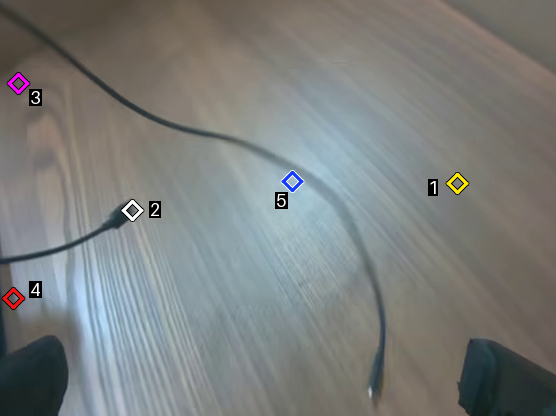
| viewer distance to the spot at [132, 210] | 55.8 cm |
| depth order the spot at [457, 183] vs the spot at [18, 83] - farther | The spot at [18, 83] |
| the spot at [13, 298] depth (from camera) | 53.9 cm |
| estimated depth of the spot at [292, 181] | 51.5 cm |
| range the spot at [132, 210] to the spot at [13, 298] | 19.1 cm |
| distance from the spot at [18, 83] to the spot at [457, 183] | 79.4 cm |
